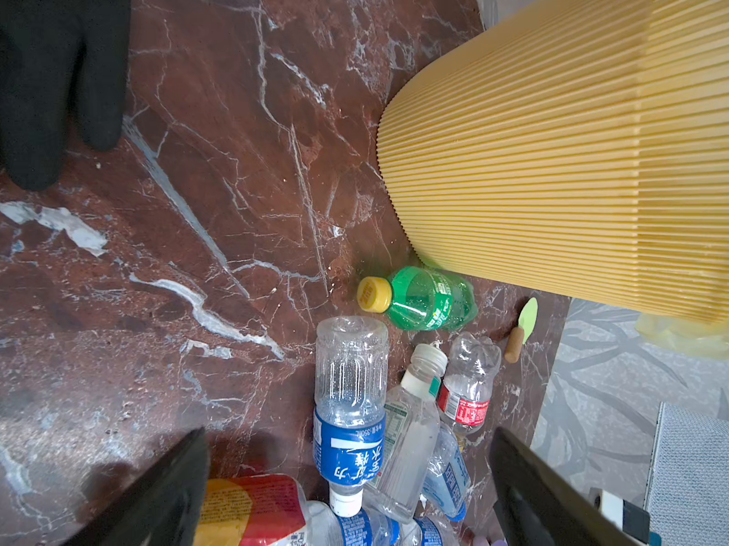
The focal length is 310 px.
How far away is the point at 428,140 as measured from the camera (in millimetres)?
266

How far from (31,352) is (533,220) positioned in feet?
1.055

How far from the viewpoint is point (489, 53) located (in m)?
0.234

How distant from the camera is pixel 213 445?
0.227m

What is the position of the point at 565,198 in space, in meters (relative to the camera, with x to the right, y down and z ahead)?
(0.131, -0.046, 0.208)

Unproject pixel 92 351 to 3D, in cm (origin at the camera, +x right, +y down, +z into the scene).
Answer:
(-16.0, 4.3, 17.2)

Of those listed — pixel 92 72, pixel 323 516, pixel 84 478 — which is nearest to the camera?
pixel 92 72

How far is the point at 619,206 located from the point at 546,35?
109 mm

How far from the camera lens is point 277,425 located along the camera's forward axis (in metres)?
0.263

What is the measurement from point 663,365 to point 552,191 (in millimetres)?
789

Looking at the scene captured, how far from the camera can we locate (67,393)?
16.6cm

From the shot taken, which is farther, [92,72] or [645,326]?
[645,326]

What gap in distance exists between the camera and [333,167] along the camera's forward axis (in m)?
0.277

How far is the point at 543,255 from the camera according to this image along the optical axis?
0.247 meters

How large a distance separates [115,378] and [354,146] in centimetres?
25.1

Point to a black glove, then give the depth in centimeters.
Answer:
(7, 94), 13.0 centimeters

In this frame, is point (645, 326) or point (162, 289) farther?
point (645, 326)

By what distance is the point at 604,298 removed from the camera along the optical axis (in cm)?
25.0
